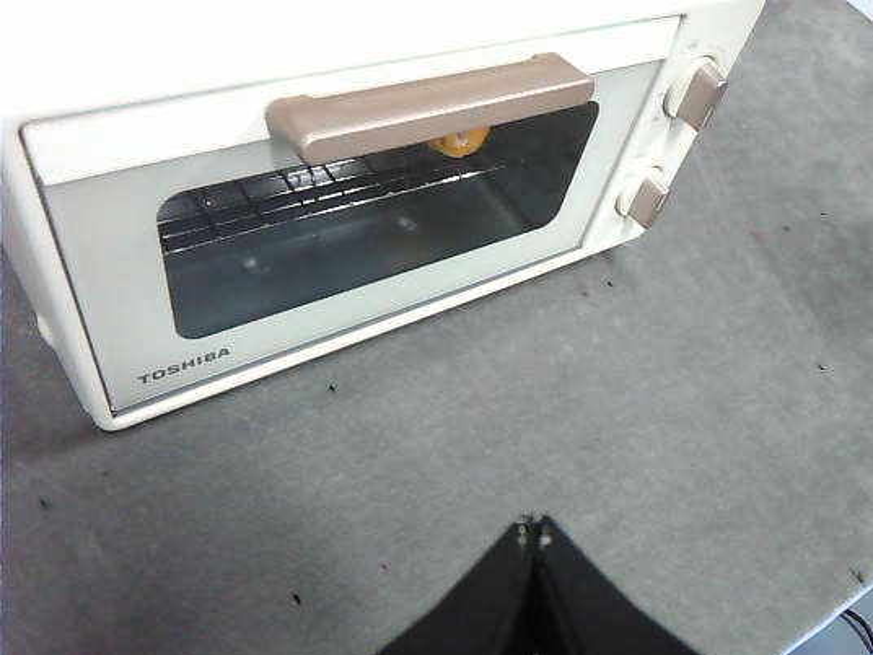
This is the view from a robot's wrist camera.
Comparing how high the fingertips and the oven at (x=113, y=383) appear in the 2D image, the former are lower.
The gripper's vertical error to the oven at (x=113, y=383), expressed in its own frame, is 39 millimetres down.
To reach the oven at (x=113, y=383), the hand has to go left.
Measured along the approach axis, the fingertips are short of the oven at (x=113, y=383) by 199 millimetres.
